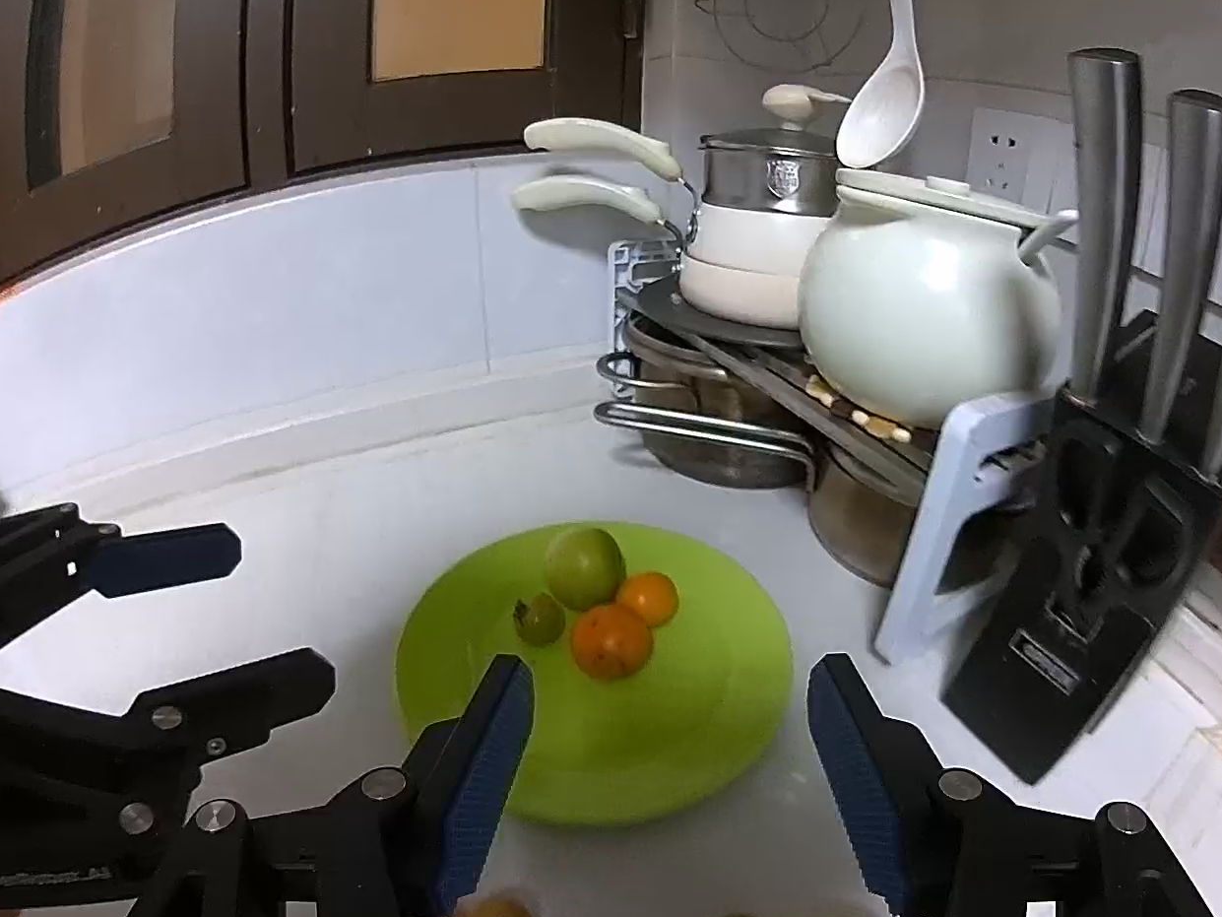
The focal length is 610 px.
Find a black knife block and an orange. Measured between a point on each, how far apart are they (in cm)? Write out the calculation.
Black knife block: at (1124, 515), depth ≈ 18.4 cm
Orange: at (610, 640), depth ≈ 31.1 cm
Gap in the image plane ≈ 21.5 cm
Depth gap = 31.1 − 18.4 = 12.7 cm
Straight-line distance = √(gap in the image plane² + depth gap²) = √(21.5² + 12.7²) = 25.0 cm
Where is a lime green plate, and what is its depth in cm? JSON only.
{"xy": [625, 752], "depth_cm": 28.7}
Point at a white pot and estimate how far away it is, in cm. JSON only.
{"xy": [927, 289], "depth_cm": 25.9}
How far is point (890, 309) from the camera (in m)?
0.27
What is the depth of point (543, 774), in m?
0.27
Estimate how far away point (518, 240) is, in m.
0.51
